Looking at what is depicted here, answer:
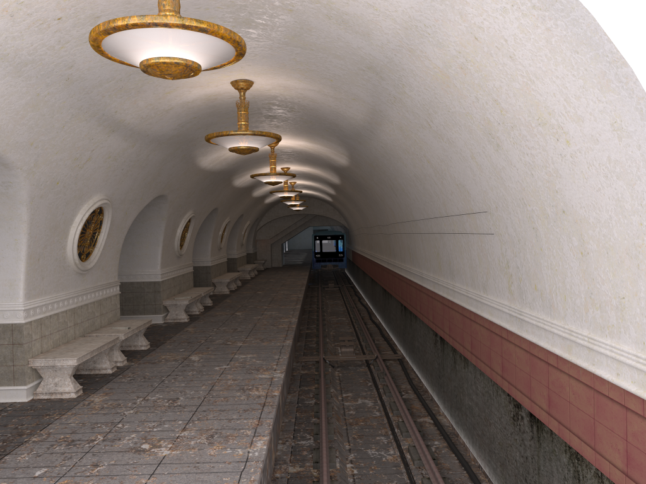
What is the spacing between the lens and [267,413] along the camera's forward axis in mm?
6239

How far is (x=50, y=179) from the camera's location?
6770mm

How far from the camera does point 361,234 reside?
23550 mm

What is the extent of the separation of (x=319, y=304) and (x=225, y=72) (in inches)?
657

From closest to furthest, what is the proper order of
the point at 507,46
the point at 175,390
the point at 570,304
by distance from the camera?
the point at 507,46 → the point at 570,304 → the point at 175,390

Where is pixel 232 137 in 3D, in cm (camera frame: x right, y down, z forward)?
(-114, -131, 702)

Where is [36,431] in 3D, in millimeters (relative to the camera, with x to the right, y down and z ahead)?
(-2989, 1976, 5831)

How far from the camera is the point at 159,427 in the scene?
5.85 m

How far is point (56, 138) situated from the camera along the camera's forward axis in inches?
247

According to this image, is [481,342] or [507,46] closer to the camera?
[507,46]

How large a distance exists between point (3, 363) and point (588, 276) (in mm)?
6662

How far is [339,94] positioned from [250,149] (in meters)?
1.33

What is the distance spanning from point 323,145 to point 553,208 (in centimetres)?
784

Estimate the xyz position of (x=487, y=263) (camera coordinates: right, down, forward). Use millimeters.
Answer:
(1825, 235, 6213)

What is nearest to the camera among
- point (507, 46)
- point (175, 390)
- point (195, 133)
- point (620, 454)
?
point (507, 46)

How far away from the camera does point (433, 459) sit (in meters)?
7.18

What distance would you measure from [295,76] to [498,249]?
3234mm

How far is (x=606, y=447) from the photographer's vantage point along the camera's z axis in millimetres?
3791

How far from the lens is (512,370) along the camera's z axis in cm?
562

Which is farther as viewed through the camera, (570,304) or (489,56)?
(570,304)

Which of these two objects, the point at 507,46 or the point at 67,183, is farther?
the point at 67,183

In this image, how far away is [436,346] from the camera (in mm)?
9758

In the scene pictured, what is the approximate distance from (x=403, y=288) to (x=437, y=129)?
7487 mm
